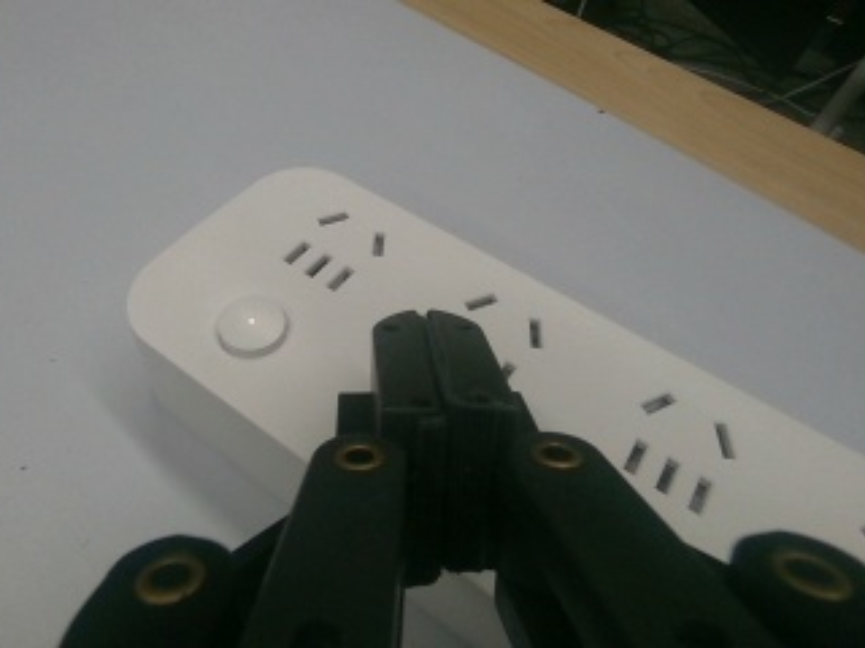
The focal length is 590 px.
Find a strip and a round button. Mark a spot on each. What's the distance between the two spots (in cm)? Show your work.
Strip: at (355, 325), depth ~ 12.6 cm
Round button: at (250, 325), depth ~ 12.3 cm
Difference in the image plane ~ 2.2 cm
Depth difference = 12.6 - 12.3 = 0.3 cm
Straight-line distance = sqrt(difference in the image plane**2 + depth difference**2) = sqrt(2.2**2 + 0.3**2) = 2.2 cm
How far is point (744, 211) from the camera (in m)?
0.201
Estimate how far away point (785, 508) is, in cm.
10.7
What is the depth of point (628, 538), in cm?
5.6
